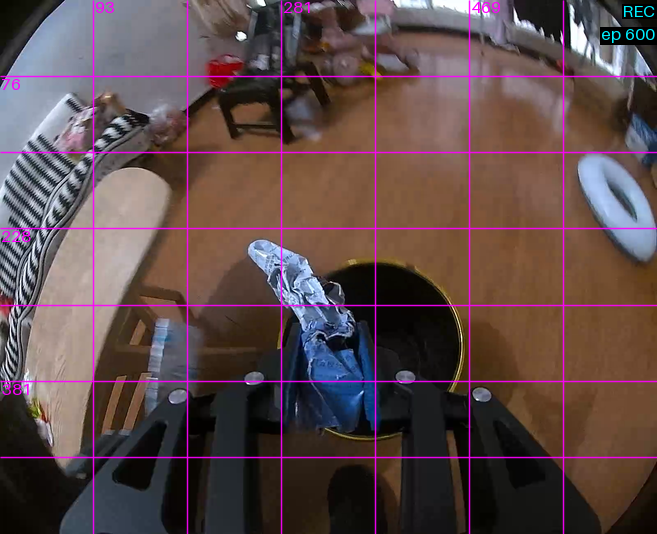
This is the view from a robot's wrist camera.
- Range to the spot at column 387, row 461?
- 16.4 inches
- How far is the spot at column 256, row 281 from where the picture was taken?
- 27.0 inches
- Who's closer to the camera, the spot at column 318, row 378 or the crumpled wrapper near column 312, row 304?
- the spot at column 318, row 378
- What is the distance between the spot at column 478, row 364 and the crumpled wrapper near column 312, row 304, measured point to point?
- 20.2 inches
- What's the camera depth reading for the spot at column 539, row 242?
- 21.1 inches
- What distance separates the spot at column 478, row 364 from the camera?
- 18.2 inches
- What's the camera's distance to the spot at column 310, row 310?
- 5.1 inches
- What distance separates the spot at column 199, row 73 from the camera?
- 54.8 inches
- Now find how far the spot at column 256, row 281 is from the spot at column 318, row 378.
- 24.9 inches
